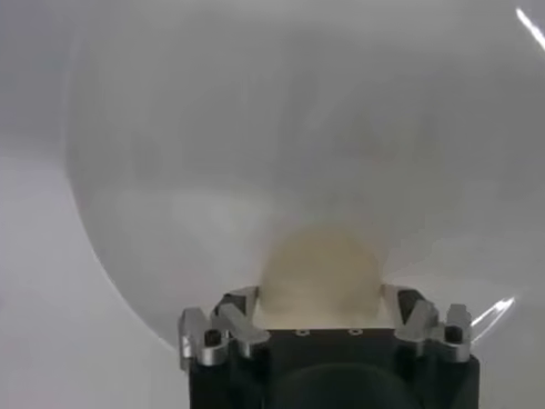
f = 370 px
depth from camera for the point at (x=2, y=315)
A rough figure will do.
Looks like 24 cm.
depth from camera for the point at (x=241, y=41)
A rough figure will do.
Looks like 22 cm.
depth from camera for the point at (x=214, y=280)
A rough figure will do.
Looks like 23 cm.
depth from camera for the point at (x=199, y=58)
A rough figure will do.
Looks like 22 cm.
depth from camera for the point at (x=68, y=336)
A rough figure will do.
Looks like 24 cm.
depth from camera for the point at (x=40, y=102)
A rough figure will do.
Looks like 22 cm.
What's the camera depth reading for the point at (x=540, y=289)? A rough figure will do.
Estimated at 24 cm.
